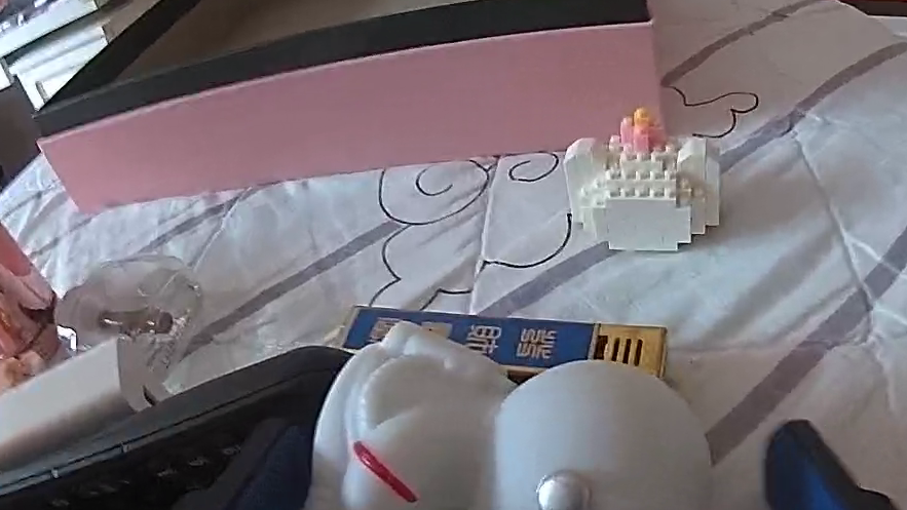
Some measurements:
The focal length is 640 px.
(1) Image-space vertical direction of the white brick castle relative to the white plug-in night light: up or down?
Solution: up
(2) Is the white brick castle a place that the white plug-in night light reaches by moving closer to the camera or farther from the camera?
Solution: farther
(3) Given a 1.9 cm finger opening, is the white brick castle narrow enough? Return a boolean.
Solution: False
